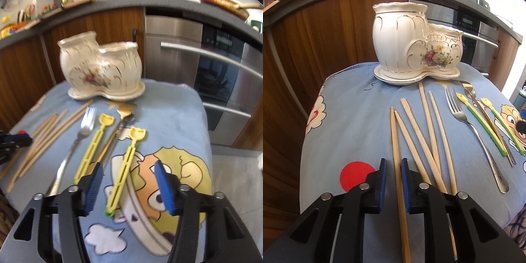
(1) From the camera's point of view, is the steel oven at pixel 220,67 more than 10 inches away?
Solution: yes
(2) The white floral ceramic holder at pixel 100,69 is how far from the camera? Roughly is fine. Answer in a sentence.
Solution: The camera is separated from the white floral ceramic holder at pixel 100,69 by 8 inches.
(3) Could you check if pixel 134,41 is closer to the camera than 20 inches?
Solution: yes
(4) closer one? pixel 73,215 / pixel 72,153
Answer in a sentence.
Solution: When pixel 73,215 and pixel 72,153 are compared by distance to the camera, the closer is pixel 73,215.
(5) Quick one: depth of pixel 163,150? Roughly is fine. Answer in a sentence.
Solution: The distance between the lens and pixel 163,150 is 7 inches.
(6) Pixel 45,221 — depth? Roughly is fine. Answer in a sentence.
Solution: Pixel 45,221 sits 2 inches from the camera.
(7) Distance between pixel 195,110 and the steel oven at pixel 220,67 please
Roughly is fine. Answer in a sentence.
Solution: Between pixel 195,110 and the steel oven at pixel 220,67, the distance is 12 inches.
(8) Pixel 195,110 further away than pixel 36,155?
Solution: yes
